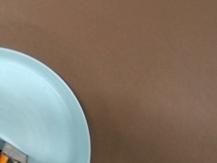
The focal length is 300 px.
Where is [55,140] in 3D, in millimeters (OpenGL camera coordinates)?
(-50, -55, -275)

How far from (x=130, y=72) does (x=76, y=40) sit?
6.0cm

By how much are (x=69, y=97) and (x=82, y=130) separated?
0.03 metres

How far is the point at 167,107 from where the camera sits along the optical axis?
0.995 ft

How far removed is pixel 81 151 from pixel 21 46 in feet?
0.36

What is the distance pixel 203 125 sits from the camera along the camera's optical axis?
1.029 feet

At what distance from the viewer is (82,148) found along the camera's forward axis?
271 mm

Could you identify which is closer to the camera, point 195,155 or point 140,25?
point 140,25

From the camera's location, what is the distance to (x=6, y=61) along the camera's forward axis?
0.833 feet

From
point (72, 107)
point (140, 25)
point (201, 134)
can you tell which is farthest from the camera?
point (201, 134)

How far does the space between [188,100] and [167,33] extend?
70mm

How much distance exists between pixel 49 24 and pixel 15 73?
5.6 cm

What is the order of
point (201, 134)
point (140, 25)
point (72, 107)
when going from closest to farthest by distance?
point (72, 107), point (140, 25), point (201, 134)

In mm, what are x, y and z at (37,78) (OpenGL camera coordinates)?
(-65, 2, -264)

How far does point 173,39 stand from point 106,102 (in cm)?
8.9

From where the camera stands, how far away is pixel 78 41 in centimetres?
27.7

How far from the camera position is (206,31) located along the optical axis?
1.007 ft

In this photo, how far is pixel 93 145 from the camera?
0.29m

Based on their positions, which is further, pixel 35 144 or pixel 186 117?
pixel 186 117

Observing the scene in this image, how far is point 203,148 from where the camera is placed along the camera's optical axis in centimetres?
31.6

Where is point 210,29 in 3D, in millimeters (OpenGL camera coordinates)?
(99, 52, -308)

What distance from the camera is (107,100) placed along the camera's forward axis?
288mm

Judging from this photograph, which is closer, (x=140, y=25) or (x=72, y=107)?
(x=72, y=107)
